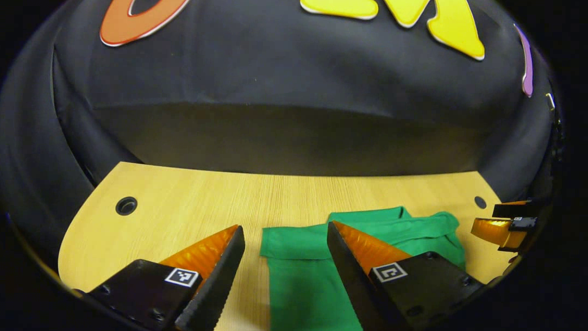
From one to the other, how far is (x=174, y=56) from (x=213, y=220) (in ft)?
1.048

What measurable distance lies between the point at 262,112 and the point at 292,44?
12.1cm

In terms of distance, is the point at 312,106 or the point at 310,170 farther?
the point at 310,170

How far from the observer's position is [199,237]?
0.243 metres

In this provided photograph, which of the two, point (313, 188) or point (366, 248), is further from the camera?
point (313, 188)

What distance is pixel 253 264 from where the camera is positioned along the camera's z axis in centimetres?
21.8

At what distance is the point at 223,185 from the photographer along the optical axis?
341 mm

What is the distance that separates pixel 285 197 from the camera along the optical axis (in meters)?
0.328

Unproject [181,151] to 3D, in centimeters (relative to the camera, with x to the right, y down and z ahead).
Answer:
(-22.8, -3.1, 30.1)

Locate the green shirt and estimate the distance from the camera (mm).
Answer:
[314, 283], 194 mm

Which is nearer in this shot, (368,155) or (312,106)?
(312,106)

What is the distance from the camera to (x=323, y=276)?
7.95 inches

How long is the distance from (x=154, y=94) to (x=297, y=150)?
0.286m

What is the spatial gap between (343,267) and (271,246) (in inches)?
6.79

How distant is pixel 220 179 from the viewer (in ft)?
1.158

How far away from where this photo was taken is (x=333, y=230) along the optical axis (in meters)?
0.133

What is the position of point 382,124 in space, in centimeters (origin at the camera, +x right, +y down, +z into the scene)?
(15.3, -7.9, 26.4)

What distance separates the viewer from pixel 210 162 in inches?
12.88
